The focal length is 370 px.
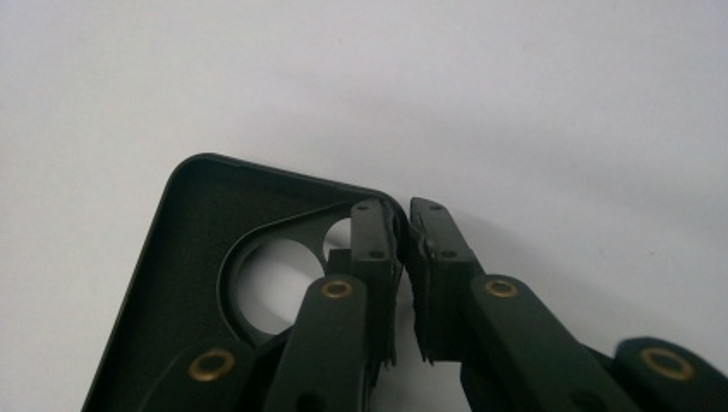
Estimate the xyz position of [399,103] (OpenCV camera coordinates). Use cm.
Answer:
(1.4, -4.0, 14.5)

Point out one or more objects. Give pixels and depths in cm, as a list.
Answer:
- case [198,249]: 10.0 cm

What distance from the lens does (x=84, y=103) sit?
0.173 meters

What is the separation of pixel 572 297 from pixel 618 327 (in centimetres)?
1.4

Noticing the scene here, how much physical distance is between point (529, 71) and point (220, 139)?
0.125 meters

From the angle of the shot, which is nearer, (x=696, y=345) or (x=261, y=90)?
(x=696, y=345)

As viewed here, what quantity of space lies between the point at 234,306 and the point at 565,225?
0.103 meters

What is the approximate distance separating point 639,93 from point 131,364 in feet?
0.610

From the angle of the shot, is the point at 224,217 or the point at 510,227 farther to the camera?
the point at 510,227

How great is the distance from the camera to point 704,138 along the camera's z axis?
0.399 feet

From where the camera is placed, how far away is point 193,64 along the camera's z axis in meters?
0.170

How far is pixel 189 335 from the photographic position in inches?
3.87

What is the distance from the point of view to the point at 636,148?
124 millimetres

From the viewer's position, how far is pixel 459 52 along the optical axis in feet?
0.490

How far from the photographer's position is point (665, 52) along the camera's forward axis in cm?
13.4

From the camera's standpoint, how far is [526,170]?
12.8 centimetres

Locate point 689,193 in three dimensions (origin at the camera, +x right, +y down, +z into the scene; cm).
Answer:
(10.3, -0.4, 11.7)

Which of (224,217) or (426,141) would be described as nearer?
(224,217)
